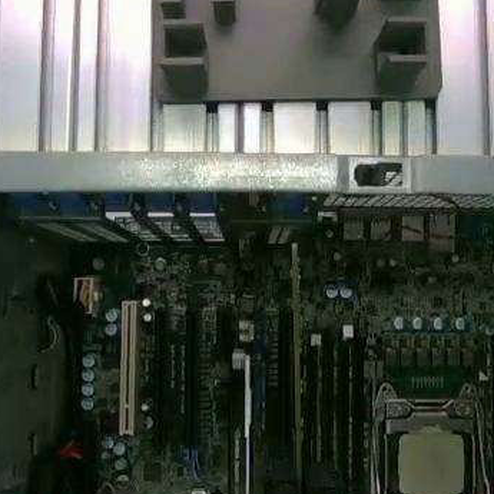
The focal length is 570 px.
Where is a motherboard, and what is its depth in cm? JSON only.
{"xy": [264, 354], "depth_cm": 37.7}
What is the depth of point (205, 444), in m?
0.37
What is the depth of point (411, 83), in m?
0.41
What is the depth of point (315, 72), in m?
0.41
